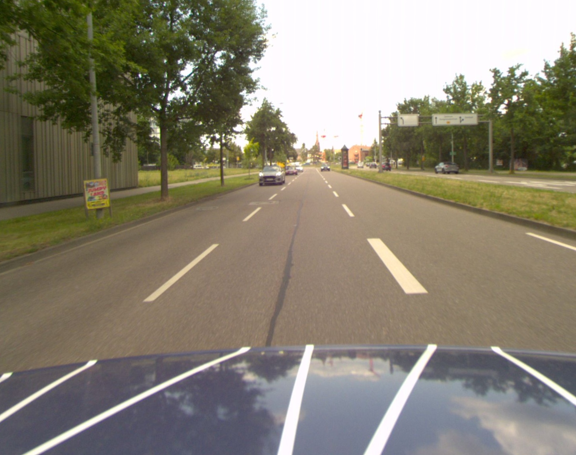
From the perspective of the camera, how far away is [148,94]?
1225cm

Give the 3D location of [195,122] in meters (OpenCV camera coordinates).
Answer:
(-5.22, -5.97, 20.23)

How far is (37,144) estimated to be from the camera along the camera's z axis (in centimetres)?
1778

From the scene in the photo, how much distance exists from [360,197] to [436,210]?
4.77m

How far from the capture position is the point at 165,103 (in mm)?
15604

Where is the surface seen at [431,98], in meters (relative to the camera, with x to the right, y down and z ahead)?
(22.47, -19.98, 52.74)

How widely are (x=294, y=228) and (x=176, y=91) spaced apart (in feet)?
37.7

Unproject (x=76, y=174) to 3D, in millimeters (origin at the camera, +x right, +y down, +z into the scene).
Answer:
(-11672, -3047, 20717)

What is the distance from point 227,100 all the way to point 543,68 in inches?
958

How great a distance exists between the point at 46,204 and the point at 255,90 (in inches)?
450

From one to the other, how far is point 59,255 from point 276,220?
530 centimetres

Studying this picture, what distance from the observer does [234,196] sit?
19807mm

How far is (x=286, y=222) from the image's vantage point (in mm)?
10553

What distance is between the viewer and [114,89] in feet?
38.8

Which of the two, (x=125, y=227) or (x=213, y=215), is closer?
(x=125, y=227)

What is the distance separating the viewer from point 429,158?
7513 cm

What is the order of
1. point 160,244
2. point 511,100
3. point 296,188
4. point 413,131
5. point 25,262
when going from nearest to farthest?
point 25,262
point 160,244
point 296,188
point 511,100
point 413,131

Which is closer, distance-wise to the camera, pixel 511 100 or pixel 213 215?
pixel 213 215

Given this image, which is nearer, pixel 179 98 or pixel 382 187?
pixel 179 98

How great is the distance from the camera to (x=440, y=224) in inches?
329

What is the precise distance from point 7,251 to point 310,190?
50.0ft

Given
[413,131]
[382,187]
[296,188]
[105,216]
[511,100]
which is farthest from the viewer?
[413,131]

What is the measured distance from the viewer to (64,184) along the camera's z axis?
64.8ft
